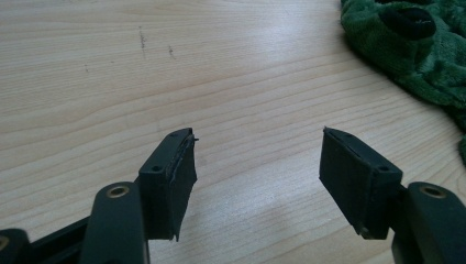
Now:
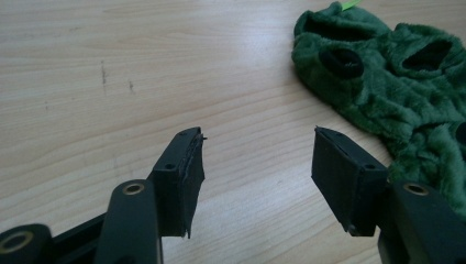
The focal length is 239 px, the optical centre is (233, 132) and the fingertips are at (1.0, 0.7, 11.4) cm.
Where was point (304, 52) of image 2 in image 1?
[359, 15]
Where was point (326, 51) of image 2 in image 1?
[389, 10]
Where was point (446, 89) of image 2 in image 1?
out of view
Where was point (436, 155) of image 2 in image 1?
out of view
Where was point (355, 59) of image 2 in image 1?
[426, 17]
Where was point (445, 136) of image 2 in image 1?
out of view
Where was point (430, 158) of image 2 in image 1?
out of view
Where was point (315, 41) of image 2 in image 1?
[369, 5]
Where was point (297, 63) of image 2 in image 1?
[350, 28]
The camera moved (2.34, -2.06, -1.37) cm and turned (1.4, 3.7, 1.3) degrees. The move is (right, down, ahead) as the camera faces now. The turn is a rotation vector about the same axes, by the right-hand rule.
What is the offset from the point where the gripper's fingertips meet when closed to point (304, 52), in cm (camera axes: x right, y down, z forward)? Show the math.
Match in image 1: (359, 15)
Lens distortion: small
Corrected for the turn = (359, 15) rotated by (-1.4, -3.7, -1.3) degrees = (336, 23)
Shift in x = 336 - 304 = 32 px
Pixels from centre = 336 - 233 = 103 px
Depth = (focal length × move right - pixels from centre × move ahead) / shift = (239 × 2.34 - 103 × (-1.37)) / 32 = (559.26 - (-141.11)) / 32 = 700.37 / 32 = 21.9 cm
Right of the camera = (x - centre x) × depth / focal length = (304 - 233) × 21.9 / 239 = 6.5 cm
Down from the camera = (y - centre y) × depth / focal length = (52 - 132) × 21.9 / 239 = -7.3 cm
From the fingertips = (right, down, depth) - fingertips = (6.5, -7.3, 21.9) - (1.0, 0.7, 11.4) = (5.5, -8.0, 10.5) cm
If I closed now, would that point be between the fingertips? no
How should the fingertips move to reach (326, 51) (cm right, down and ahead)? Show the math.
Match in image 1: (389, 10)
Lens distortion: small
Corrected for the turn = (389, 10) rotated by (-1.4, -3.7, -1.3) degrees = (364, 19)
Shift in x = 364 - 326 = 38 px
Pixels from centre = 364 - 233 = 131 px
Depth = (focal length × move right - pixels from centre × move ahead) / shift = (239 × 2.34 - 131 × (-1.37)) / 38 = (559.26 - (-179.47)) / 38 = 738.73 / 38 = 19.4 cm
Right of the camera ≈ 7.7 cm
Down from the camera ≈ -6.6 cm
From the fingertips = (right, down, depth) - fingertips = (7.7, -6.6, 19.4) - (1.0, 0.7, 11.4) = (6.7, -7.3, 8.0) cm
If I closed now, would that point be between the fingertips? no
